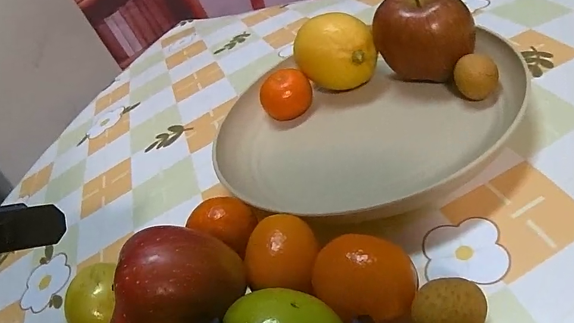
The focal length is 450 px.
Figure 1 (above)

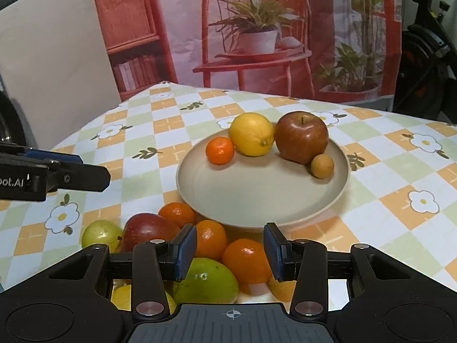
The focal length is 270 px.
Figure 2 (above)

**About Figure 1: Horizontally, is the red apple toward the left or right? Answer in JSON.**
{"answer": "left"}

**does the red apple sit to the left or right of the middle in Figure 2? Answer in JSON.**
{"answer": "right"}

